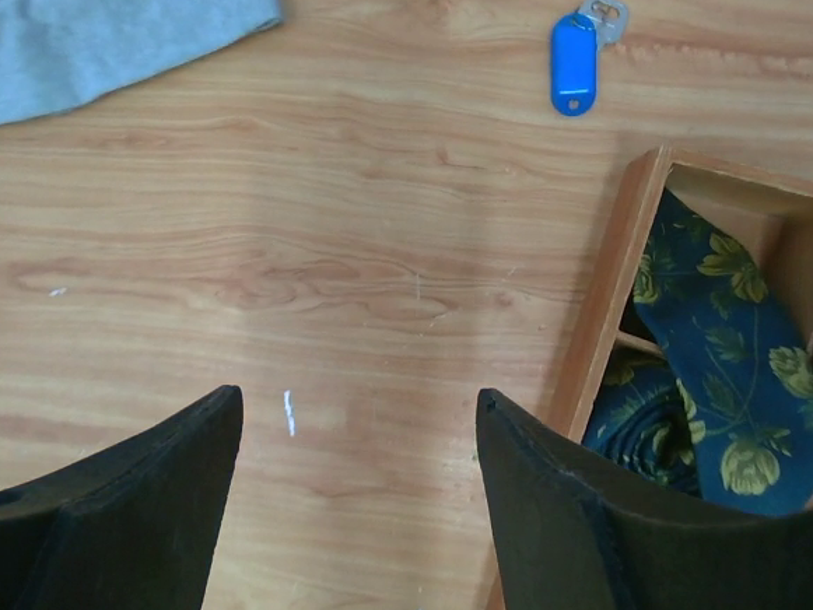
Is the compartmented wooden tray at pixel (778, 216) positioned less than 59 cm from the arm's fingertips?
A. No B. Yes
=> B
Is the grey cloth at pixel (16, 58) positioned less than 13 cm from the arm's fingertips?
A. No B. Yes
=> A
